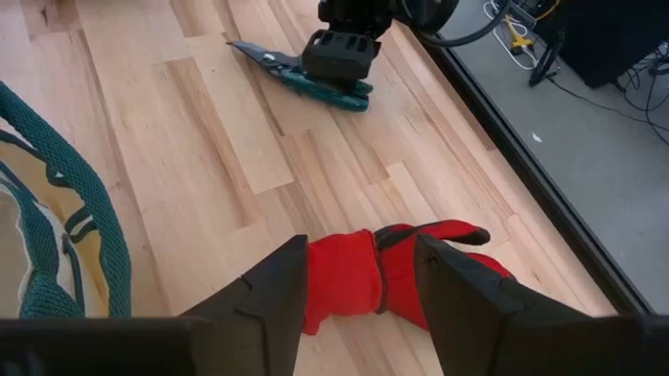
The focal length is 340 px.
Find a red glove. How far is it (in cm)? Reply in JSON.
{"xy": [345, 285], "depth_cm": 25.1}
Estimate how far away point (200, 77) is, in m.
0.355
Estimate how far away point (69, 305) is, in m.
0.114
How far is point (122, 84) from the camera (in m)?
0.331
